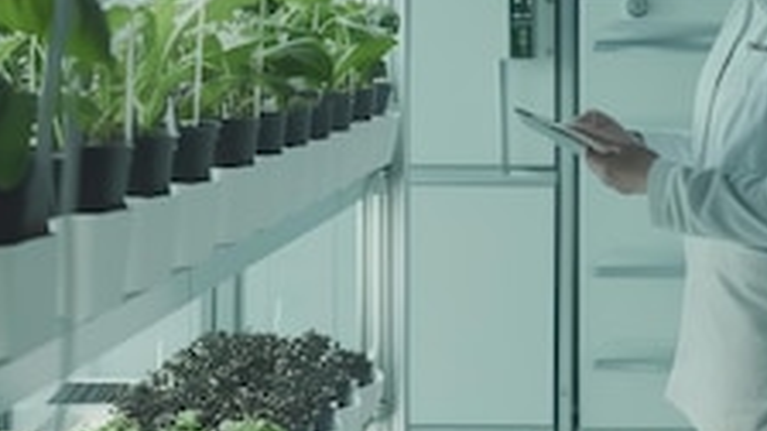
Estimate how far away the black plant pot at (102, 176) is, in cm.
120.6
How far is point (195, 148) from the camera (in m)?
1.473
